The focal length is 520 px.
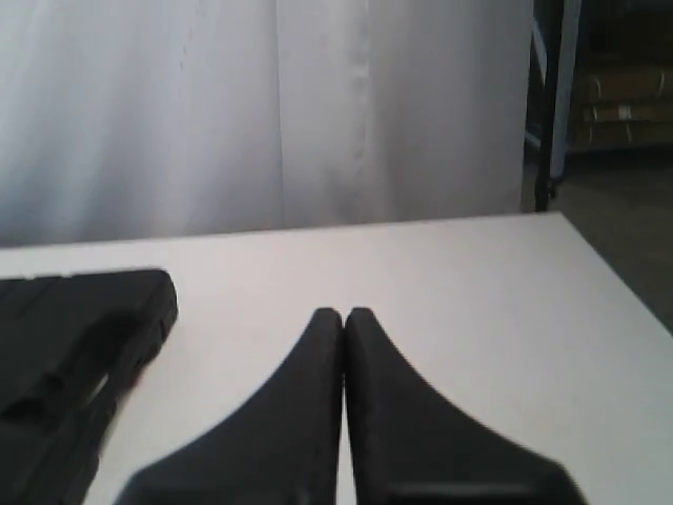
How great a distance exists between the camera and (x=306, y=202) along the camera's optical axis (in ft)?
2.752

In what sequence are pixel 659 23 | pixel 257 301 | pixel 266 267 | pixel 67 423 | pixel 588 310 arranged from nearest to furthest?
pixel 67 423 → pixel 588 310 → pixel 257 301 → pixel 266 267 → pixel 659 23

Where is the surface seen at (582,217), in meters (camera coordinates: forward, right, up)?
(2.198, 1.039, 0.058)

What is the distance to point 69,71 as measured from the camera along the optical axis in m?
0.777

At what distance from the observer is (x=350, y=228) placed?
701 mm

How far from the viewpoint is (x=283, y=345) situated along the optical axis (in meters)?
0.486

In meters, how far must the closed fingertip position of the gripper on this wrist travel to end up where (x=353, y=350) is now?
0.027

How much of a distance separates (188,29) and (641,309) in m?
0.667

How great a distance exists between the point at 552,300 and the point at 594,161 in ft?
8.383

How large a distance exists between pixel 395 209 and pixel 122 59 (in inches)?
18.69

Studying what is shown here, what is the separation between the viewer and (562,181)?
257.3 centimetres

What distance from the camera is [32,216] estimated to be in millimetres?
858

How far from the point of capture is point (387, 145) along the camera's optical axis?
81.5 cm

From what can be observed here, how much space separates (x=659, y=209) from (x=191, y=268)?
2.196 metres

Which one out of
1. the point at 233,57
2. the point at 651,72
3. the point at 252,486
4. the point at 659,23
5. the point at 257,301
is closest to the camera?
the point at 252,486

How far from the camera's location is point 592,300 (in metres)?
0.510

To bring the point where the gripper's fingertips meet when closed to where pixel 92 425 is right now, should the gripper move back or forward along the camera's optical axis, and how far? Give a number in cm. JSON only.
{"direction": "forward", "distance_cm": 24.3}

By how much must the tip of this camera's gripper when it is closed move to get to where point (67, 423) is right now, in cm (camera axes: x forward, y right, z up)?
(22.5, -17.8, -9.3)

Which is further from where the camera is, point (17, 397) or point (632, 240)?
point (632, 240)

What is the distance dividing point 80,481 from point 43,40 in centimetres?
65.9

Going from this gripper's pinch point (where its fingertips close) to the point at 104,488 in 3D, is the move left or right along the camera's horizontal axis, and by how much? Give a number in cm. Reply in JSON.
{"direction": "left", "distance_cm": 16.0}

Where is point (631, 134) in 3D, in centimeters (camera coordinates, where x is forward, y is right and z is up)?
(255.8, 144.8, 47.4)

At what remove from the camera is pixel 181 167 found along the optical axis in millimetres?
826

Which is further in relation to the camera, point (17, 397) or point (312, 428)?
point (17, 397)

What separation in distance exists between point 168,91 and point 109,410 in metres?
0.531

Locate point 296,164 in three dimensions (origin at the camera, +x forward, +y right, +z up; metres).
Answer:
(0.818, -0.062, 0.105)

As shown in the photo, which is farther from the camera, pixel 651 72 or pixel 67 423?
pixel 651 72
